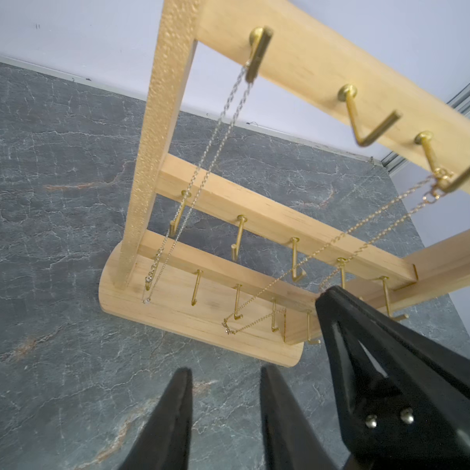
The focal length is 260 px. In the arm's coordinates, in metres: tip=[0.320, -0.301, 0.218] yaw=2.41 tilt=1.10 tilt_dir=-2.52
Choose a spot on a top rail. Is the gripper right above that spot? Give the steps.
Top rail: at (301, 71)
Going straight down, the gripper lands at: (137, 405)
Offset right in the image ≈ 0.005 m
Offset up in the image ≈ 0.088 m
Image right, in the arm's axes = (cos(yaw), sin(yaw)) = (cos(2.41), sin(2.41)) = (-0.744, 0.668)
Image up, in the arm's axes = (-sin(yaw), cos(yaw)) = (-0.668, -0.744)
Move = offset right × image right + offset up × image up = 0.005 × (-0.744, 0.668) + 0.088 × (-0.668, -0.744) = (-0.063, -0.062) m
New position = tip + move = (0.320, -0.301) + (-0.063, -0.062) = (0.257, -0.363) m
Length of the move = √((-0.063)² + (-0.062)²) = 0.088 m
Lined up (within 0.02 m)? 0.088 ≥ 0.02, so no
